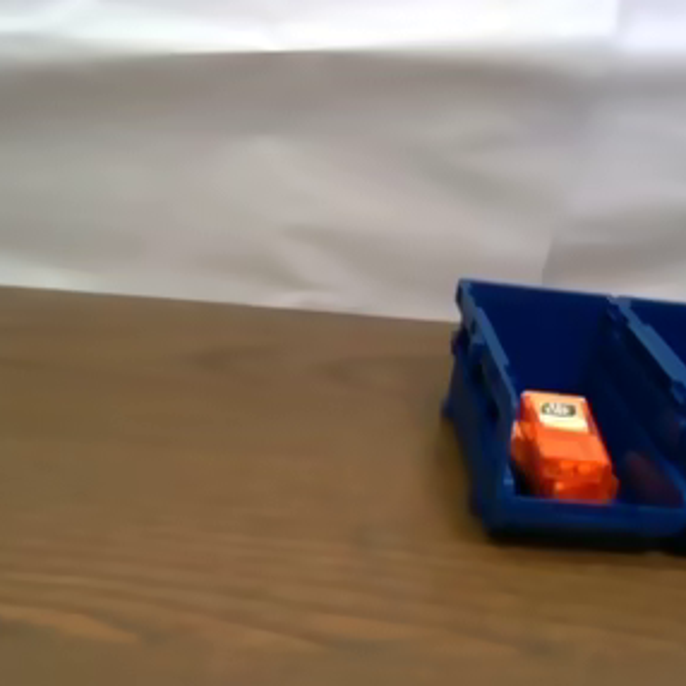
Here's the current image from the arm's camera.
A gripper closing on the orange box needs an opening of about 0.05 m.
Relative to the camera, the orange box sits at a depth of 0.39 m.
